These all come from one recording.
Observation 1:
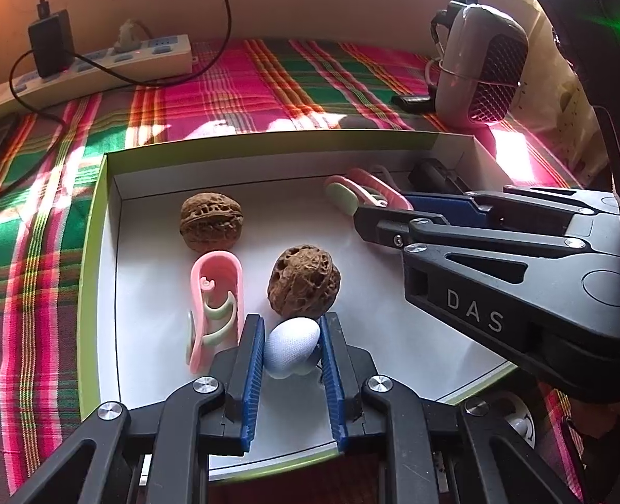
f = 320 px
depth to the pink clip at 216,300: 12 centimetres.
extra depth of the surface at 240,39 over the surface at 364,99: 7 centimetres.
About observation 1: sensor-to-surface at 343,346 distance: 10 centimetres.
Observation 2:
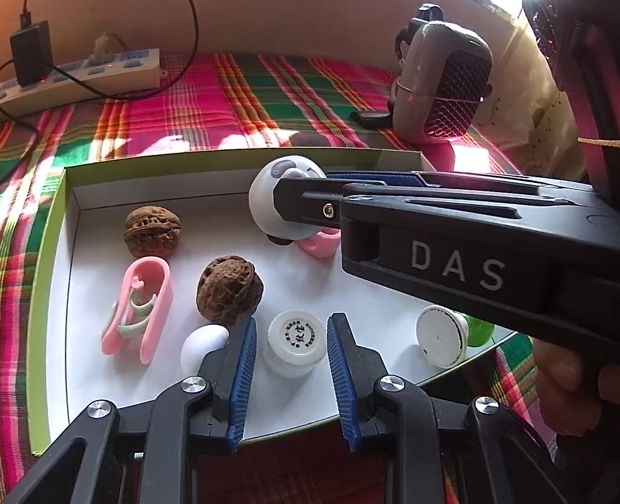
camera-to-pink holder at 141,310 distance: 12 centimetres.
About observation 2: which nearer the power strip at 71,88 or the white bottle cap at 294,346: The white bottle cap.
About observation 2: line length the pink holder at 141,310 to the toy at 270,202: 8 centimetres.
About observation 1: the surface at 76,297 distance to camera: 12 centimetres.
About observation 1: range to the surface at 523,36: 21 centimetres.
